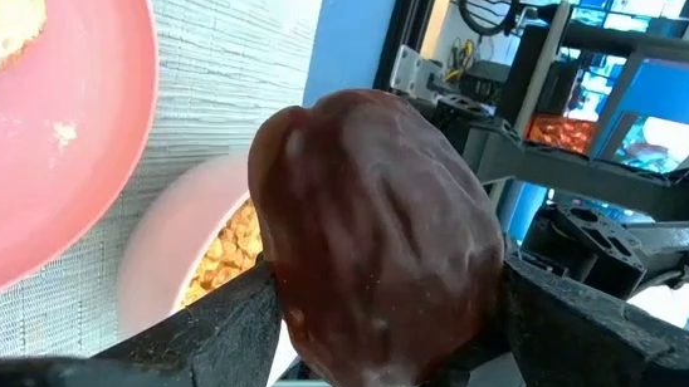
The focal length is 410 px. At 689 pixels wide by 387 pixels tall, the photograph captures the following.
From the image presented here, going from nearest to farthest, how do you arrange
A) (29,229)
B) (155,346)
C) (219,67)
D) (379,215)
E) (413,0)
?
(155,346)
(379,215)
(29,229)
(219,67)
(413,0)

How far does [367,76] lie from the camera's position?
0.471 m

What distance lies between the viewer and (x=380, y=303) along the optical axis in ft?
0.290

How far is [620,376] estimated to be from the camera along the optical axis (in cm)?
6.0

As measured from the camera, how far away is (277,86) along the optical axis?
1.113ft

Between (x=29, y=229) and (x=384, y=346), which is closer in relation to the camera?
(x=384, y=346)

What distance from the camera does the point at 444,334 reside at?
0.093m

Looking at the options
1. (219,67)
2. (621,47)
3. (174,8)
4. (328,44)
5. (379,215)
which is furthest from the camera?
(621,47)

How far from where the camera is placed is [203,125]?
0.284 meters

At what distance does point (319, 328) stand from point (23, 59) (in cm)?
18.2

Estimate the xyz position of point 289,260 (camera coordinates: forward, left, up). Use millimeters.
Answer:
(94, 13, -16)

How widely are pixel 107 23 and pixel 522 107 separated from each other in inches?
27.20

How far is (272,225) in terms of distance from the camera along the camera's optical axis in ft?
0.316

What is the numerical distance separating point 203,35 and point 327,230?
21.9 centimetres

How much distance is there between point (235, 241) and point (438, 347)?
0.171m

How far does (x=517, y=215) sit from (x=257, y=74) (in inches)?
23.91

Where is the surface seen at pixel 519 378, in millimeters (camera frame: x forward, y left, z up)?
(105, -47, -50)

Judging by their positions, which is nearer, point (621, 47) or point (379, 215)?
point (379, 215)

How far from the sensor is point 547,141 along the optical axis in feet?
2.422

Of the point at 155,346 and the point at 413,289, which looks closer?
the point at 155,346

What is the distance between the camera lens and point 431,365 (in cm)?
9.3

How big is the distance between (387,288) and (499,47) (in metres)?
3.560

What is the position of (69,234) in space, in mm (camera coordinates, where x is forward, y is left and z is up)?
(197, 133, -20)
